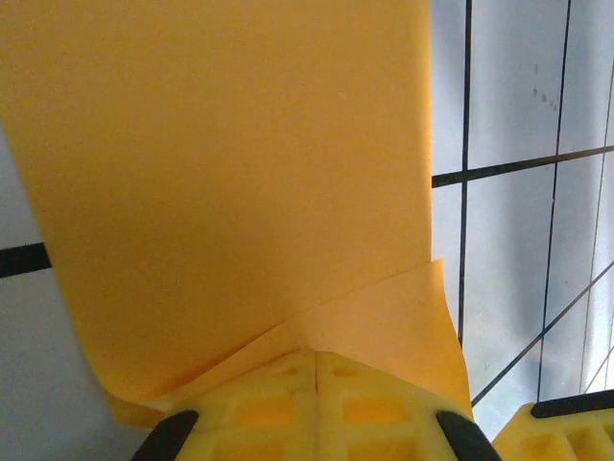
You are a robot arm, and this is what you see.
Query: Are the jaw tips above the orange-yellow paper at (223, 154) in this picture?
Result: No
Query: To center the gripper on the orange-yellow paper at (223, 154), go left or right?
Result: Left
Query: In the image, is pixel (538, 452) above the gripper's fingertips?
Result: No
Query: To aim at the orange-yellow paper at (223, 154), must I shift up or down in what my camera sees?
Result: Up
